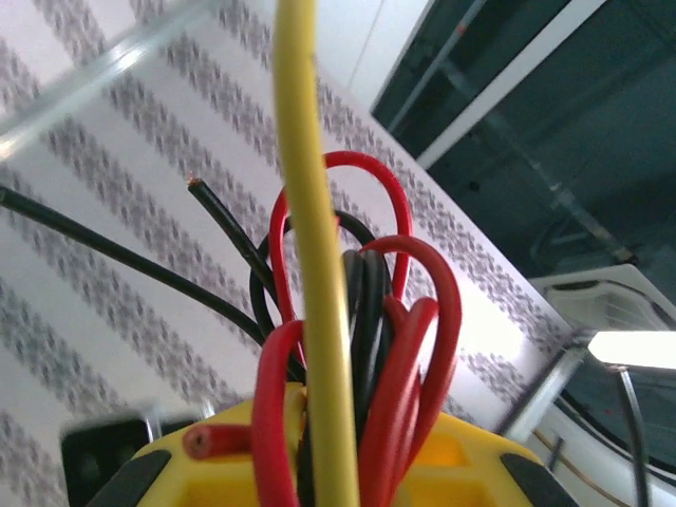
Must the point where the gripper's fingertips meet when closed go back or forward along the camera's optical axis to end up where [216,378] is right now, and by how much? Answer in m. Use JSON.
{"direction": "forward", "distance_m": 0.629}

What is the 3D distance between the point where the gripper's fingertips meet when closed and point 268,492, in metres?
0.040

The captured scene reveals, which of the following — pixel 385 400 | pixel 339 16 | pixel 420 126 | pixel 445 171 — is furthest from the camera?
pixel 445 171

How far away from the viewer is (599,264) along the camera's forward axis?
2.491 m

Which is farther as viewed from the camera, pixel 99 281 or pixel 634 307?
pixel 634 307

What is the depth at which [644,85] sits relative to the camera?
1.821m

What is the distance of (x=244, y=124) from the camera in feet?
2.624

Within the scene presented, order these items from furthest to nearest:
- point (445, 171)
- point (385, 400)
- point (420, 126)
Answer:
1. point (445, 171)
2. point (420, 126)
3. point (385, 400)

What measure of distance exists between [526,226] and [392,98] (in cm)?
128.3

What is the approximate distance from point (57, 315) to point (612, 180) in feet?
8.430

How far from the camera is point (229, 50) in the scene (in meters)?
0.817

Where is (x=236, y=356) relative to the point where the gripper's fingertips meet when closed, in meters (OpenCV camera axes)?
(-0.169, 0.142, 0.641)

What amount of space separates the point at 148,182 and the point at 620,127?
2222mm

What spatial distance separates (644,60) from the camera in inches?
69.23

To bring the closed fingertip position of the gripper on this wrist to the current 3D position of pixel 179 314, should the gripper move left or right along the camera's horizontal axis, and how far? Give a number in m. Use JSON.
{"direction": "left", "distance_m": 0.267}

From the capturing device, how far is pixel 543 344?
0.849 meters

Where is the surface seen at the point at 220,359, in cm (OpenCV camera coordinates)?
(-19.4, 18.0, 72.9)

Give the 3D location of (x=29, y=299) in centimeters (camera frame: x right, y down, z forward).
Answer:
(-50.4, 7.1, 68.6)

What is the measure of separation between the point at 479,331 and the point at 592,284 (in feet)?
6.739

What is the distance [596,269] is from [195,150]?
2.385m

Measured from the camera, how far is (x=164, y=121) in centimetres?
77.1

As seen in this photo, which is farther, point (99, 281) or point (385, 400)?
point (99, 281)

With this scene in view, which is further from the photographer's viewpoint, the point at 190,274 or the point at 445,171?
the point at 445,171

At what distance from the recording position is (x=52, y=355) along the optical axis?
0.680 m

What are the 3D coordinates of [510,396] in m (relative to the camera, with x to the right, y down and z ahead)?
(0.356, 0.277, 0.818)

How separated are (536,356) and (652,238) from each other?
76.57 inches

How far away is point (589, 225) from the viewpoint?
7.821 ft
